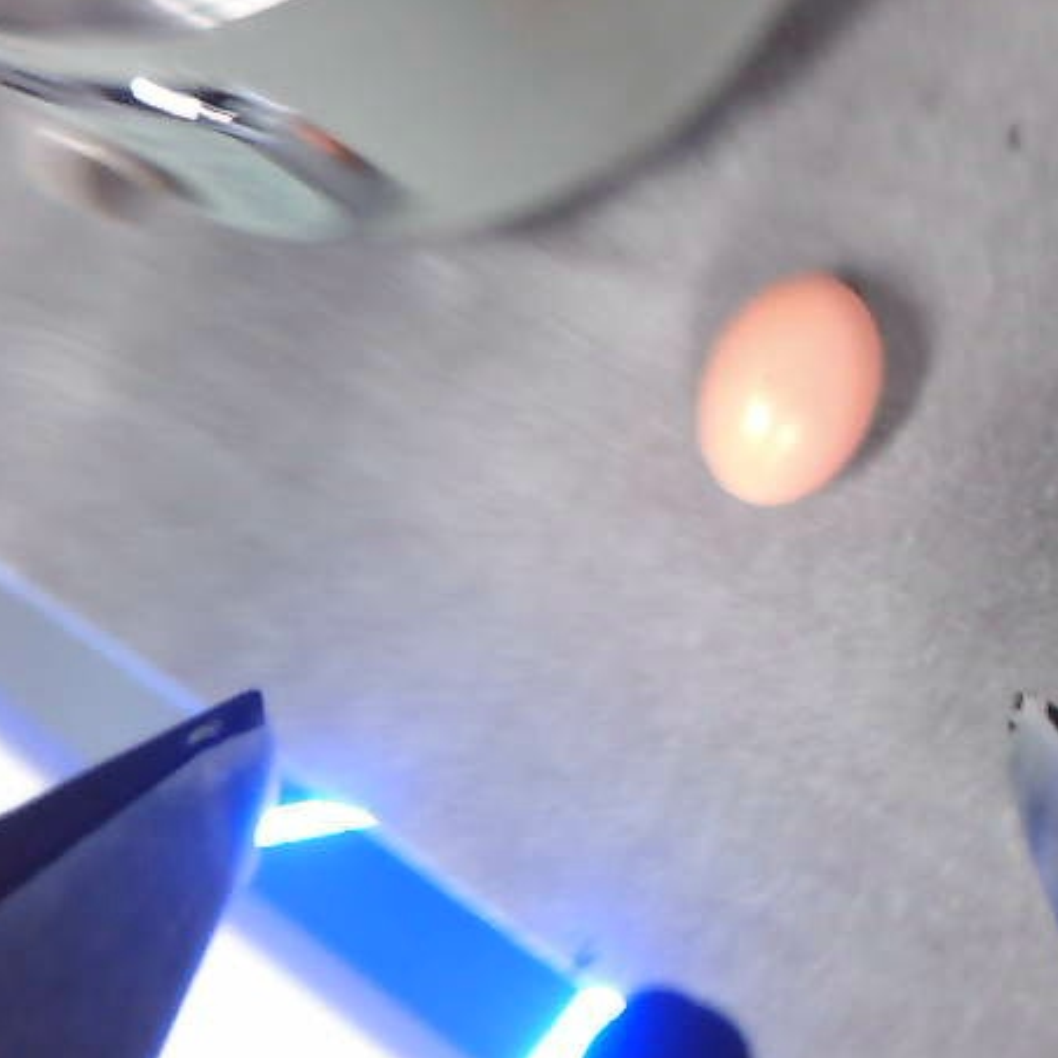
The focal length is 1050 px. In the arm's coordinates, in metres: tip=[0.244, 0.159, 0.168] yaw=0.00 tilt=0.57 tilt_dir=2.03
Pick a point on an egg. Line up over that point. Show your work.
Egg: at (791, 388)
Spot straight below the gripper: (799, 691)
Offset right in the image ≈ 0.004 m
Offset up in the image ≈ 0.073 m
Image right, in the arm's axes = (cos(yaw), sin(yaw)) = (cos(0.00), sin(0.00)) = (1.000, 0.000)
Image up, in the arm's axes = (-sin(yaw), cos(yaw)) = (0.000, 1.000)
Move = offset right × image right + offset up × image up = 0.004 × (1.000, 0.000) + 0.073 × (0.000, 1.000) = (0.004, 0.073) m
Target = tip + move = (0.244, 0.159) + (0.004, 0.073) = (0.248, 0.232) m
Distance to move = √(0.004² + 0.073²) = 0.073 m
Lined up before the move (within 0.02 m)? 0.073 ≥ 0.02, so no
